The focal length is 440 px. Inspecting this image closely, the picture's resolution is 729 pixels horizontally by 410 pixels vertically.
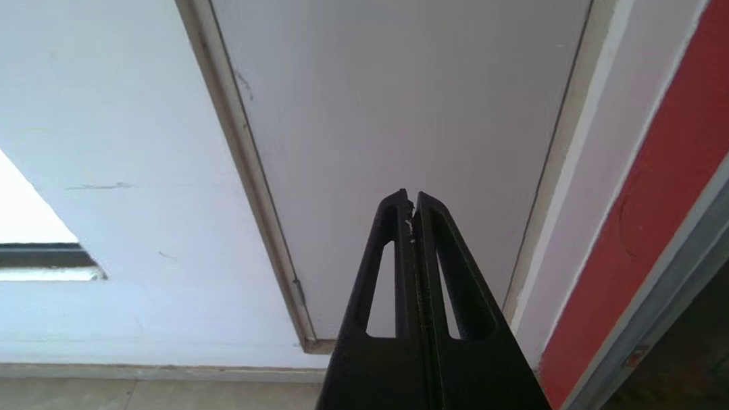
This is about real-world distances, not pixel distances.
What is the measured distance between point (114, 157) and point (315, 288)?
1.670 feet

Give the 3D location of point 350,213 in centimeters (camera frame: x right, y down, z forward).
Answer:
(-2.7, 1.5, 86.6)

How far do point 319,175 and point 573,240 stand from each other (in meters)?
0.506

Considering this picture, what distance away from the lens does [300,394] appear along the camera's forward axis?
132.1 cm

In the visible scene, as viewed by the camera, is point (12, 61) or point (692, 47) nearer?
point (692, 47)

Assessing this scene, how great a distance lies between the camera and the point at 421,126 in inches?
28.09

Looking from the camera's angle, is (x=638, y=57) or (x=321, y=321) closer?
(x=638, y=57)

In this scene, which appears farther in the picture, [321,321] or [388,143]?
[321,321]

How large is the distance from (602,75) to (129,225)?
877mm

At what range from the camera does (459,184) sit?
2.623ft

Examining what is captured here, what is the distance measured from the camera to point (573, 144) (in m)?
0.710

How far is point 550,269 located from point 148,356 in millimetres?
1158

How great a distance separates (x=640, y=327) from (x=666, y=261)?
16.8 centimetres

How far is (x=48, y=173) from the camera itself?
31.28 inches

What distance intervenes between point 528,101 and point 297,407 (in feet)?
3.552

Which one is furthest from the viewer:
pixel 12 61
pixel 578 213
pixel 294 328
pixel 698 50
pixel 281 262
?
pixel 294 328

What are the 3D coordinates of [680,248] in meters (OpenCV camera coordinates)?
(0.429, 0.059, 0.580)

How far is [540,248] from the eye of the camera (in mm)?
886

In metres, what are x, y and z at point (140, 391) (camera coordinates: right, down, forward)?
(-0.700, 0.585, 1.360)

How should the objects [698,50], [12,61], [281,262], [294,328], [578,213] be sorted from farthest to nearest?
[294,328], [281,262], [578,213], [12,61], [698,50]

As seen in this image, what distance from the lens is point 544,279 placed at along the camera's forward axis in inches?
36.85

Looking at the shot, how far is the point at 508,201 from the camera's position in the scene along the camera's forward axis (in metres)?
0.826

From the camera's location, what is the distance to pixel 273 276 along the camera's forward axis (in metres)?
0.971
